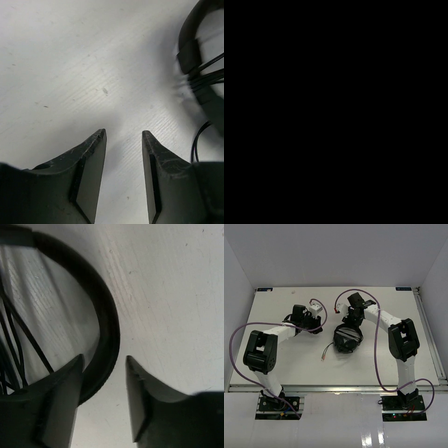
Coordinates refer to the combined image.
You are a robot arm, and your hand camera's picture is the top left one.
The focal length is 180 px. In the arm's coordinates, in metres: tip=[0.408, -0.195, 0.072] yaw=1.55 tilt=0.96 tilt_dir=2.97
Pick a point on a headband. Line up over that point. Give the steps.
Headband: at (192, 66)
Where the gripper would land: (115, 132)
Offset right in the image ≈ 0.068 m
Offset up in the image ≈ 0.063 m
Image right, in the arm's axes = (cos(yaw), sin(yaw)) = (cos(1.55), sin(1.55)) = (0.021, 1.000)
Image up, in the arm's axes = (-sin(yaw), cos(yaw)) = (-1.000, 0.021)
Move = offset right × image right + offset up × image up = 0.068 × (0.021, 1.000) + 0.063 × (-1.000, 0.021) = (-0.062, 0.069) m
Target = tip + move = (0.408, -0.195) + (-0.062, 0.069) = (0.346, -0.126) m
Length of the move = √((-0.062)² + 0.069²) = 0.093 m
Lined up to begin with (within 0.02 m)? 0.093 ≥ 0.02, so no
